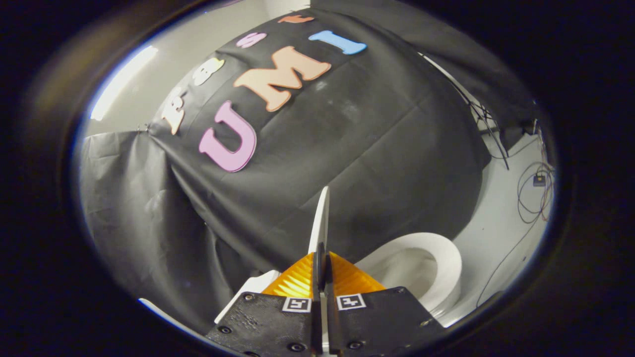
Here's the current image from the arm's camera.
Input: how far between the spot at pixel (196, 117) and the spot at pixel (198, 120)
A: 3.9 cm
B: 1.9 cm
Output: A
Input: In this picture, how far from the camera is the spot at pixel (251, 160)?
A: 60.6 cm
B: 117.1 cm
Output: A
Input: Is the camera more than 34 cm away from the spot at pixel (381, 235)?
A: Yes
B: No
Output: A
